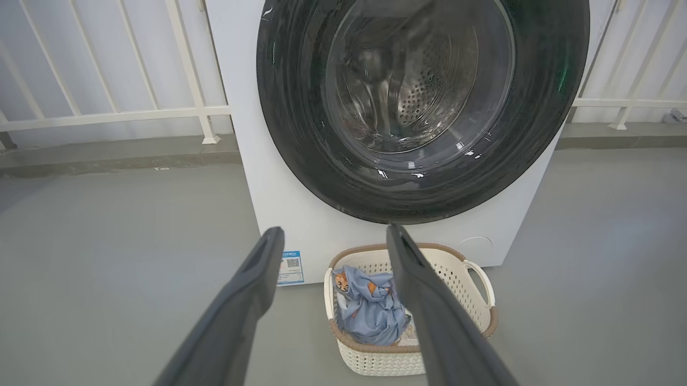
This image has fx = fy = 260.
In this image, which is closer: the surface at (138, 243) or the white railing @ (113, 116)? The surface at (138, 243)
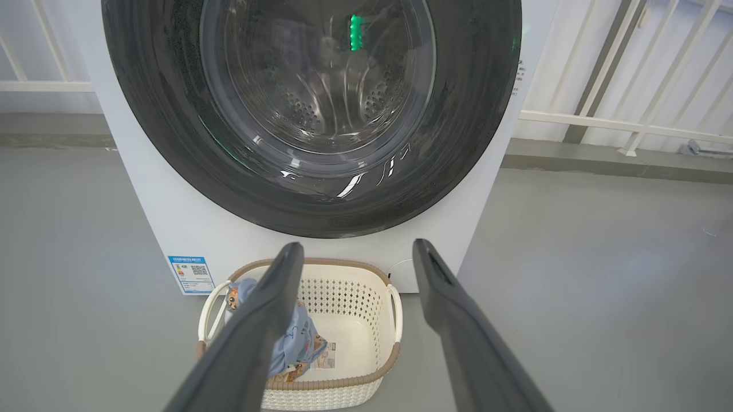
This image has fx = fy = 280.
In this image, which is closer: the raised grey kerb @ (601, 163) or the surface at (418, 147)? The surface at (418, 147)
